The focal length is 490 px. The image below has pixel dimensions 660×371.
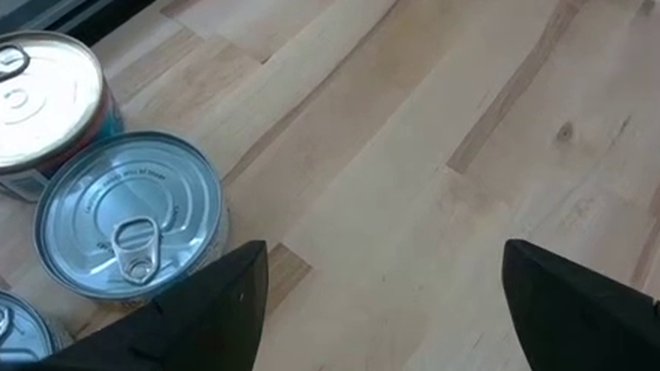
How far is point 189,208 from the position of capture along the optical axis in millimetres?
231

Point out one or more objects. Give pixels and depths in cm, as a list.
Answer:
- tin cans (131, 212): 23.1 cm

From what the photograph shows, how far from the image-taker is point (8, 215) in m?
0.263

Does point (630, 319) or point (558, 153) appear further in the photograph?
point (558, 153)

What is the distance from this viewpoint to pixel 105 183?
237 millimetres

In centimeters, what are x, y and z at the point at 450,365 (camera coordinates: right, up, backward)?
(5.8, -8.6, -23.2)

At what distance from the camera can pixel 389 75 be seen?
312mm

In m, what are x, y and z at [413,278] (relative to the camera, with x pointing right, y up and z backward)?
(0.043, -0.048, -0.251)

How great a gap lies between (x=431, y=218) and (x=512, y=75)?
121mm

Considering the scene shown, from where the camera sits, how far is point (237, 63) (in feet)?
1.029

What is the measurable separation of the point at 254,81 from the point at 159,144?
84 mm

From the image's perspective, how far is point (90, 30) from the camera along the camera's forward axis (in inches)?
12.31

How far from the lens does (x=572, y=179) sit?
0.919 ft

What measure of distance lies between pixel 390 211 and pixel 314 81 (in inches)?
3.92

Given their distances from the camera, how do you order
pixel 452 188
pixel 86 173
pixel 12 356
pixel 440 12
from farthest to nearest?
pixel 440 12 > pixel 452 188 > pixel 86 173 > pixel 12 356

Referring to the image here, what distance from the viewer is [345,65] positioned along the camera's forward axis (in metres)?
0.315

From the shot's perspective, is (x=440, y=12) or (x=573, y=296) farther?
(x=440, y=12)

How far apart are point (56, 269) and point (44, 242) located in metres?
0.015
